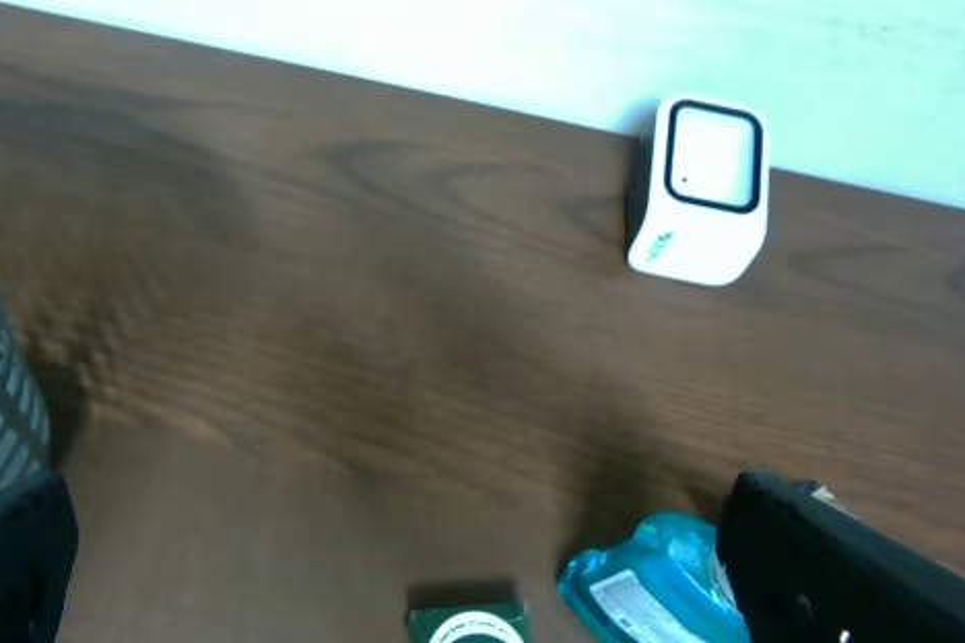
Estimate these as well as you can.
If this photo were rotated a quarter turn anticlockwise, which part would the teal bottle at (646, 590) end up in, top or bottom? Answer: Top.
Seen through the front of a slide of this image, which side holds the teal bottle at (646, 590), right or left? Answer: Right.
